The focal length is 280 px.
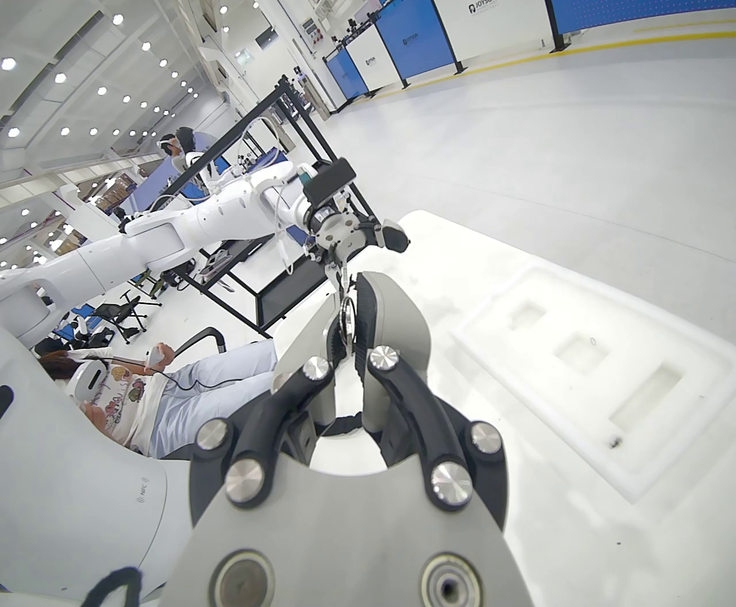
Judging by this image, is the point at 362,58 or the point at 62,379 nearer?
the point at 62,379

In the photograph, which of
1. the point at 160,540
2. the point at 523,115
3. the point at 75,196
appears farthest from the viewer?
the point at 75,196

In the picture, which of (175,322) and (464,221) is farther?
(175,322)

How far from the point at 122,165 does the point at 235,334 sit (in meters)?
5.726

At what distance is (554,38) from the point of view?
2.362 m

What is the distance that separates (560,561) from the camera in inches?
10.29

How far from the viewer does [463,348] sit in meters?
0.465

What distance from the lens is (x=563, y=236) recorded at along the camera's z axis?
3.912ft

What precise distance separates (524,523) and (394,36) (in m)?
5.319

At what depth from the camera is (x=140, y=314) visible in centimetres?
422.2

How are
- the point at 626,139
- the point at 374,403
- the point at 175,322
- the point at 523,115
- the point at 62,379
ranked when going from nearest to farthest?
the point at 374,403 < the point at 62,379 < the point at 626,139 < the point at 523,115 < the point at 175,322

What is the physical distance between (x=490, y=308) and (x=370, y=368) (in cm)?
45.1

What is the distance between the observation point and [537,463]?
0.331 metres

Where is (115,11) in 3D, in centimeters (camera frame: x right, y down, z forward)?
(-344.5, -392.2, 332.6)

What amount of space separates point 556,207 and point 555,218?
7.9 centimetres

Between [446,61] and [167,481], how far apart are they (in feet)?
15.795

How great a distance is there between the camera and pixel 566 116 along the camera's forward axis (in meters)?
1.699

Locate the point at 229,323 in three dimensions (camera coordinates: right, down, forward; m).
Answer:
(-1.267, 0.340, 2.623)

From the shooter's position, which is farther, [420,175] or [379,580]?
[420,175]

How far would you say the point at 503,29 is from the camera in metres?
2.702

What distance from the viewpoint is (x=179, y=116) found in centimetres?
577.5

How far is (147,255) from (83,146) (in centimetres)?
757.3

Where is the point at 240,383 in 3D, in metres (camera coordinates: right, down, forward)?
(-0.394, 0.313, 0.889)
